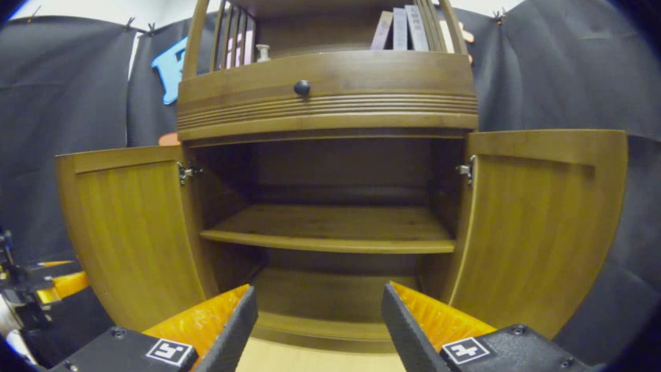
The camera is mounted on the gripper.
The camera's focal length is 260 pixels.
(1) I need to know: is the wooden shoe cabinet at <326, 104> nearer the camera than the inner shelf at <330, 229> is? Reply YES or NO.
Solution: YES
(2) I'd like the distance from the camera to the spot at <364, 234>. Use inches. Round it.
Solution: I'd estimate 18 inches.
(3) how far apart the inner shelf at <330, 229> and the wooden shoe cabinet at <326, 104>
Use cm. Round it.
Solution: Best guess: 28 centimeters.
